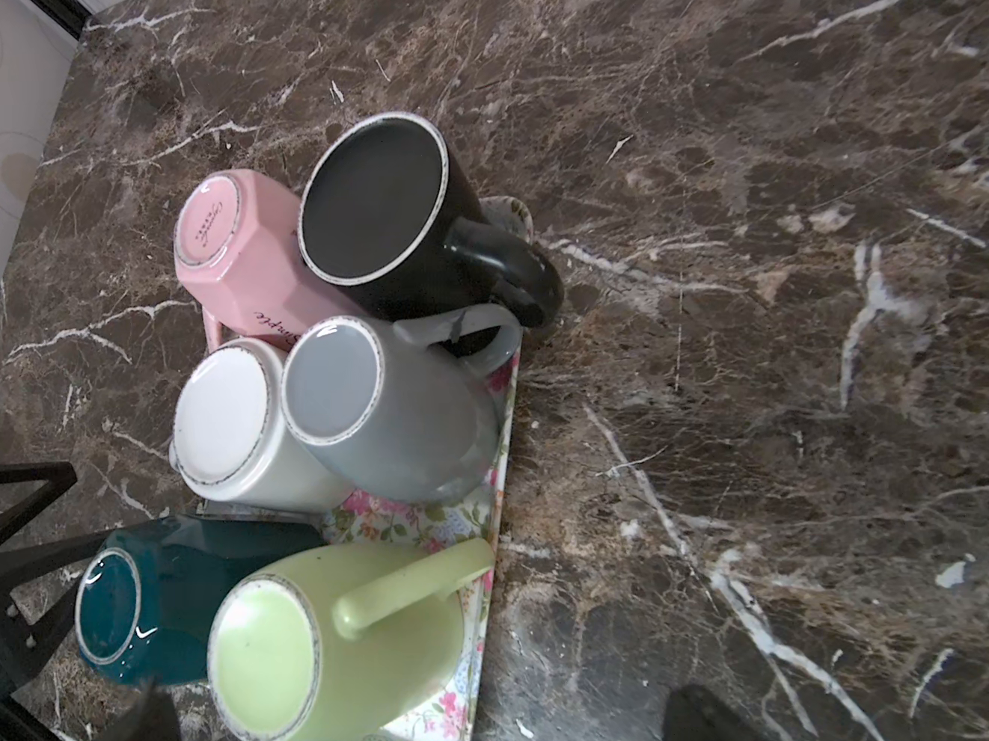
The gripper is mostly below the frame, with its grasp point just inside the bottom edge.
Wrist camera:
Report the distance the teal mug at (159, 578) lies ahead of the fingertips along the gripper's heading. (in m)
0.116 meters.
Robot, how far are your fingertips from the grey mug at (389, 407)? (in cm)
11.9 centimeters.
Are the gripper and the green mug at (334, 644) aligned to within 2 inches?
Nope.
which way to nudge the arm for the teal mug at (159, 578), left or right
Left.
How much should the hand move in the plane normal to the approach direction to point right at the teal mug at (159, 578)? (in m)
Left by 0.120 meters / down by 0.073 meters.
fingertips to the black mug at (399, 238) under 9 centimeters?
Nope.
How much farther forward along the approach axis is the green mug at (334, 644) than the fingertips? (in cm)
6.9 centimeters.
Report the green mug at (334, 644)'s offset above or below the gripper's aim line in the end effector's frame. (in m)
Down by 0.060 meters.
